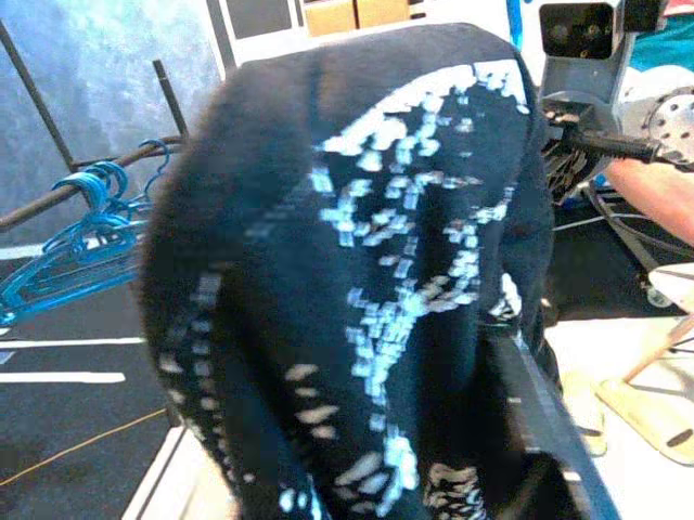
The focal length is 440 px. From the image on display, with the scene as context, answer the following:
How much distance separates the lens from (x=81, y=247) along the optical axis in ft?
2.11

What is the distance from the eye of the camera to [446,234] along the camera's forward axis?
0.07m

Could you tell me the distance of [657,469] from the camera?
0.90m

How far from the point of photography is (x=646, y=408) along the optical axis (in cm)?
96.1

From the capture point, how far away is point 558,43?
0.25 metres

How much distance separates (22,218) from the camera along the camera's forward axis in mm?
529

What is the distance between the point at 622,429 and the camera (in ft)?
3.14

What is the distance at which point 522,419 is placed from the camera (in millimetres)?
62

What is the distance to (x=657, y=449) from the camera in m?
0.92
